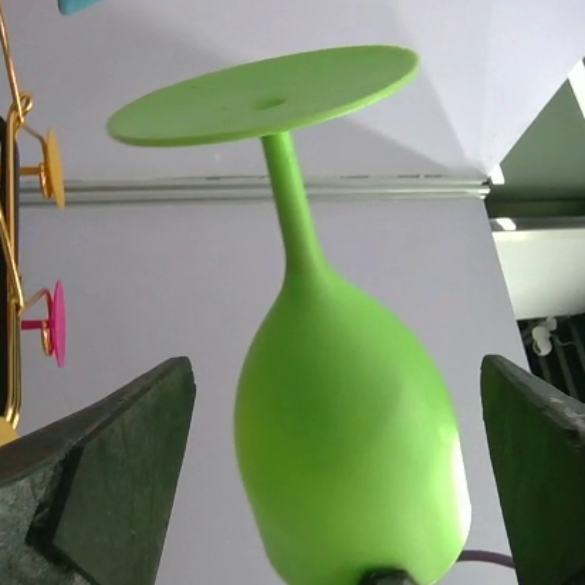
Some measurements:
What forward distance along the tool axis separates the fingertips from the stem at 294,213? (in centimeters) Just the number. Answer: 3.3
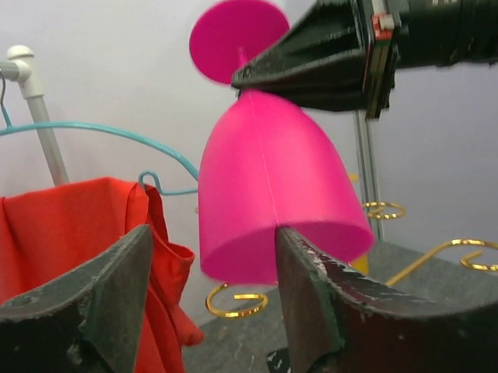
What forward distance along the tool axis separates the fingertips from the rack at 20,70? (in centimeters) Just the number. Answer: 30.1
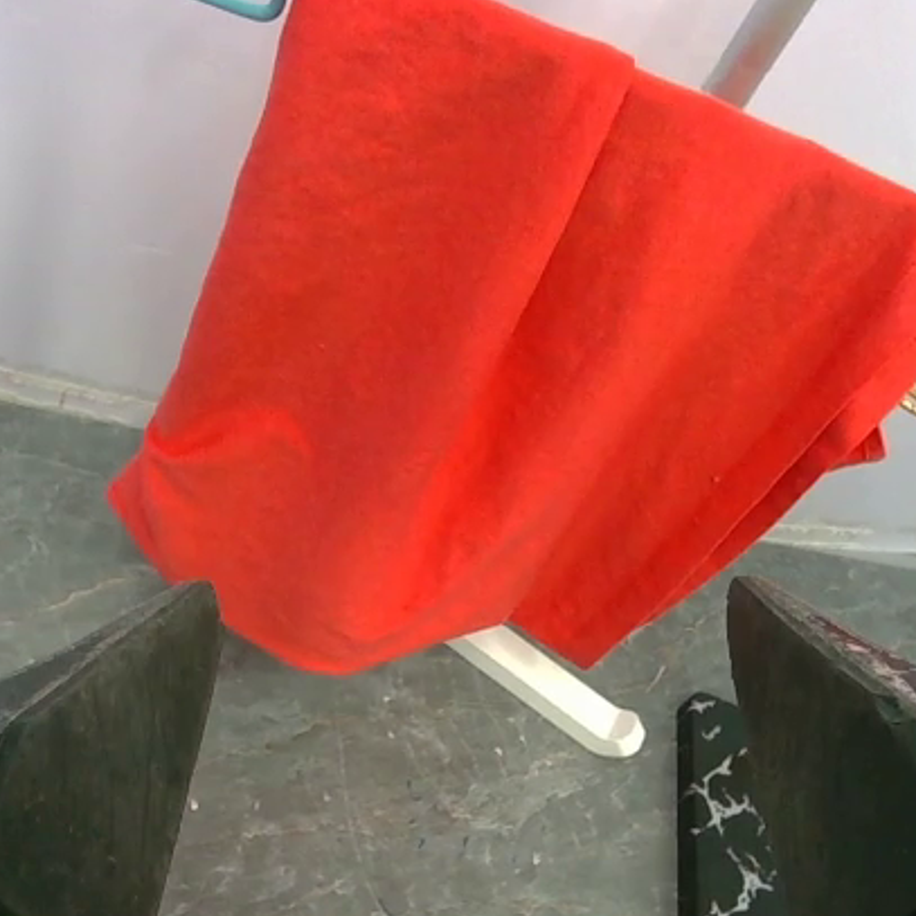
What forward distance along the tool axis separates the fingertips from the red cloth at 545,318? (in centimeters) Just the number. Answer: 20.3
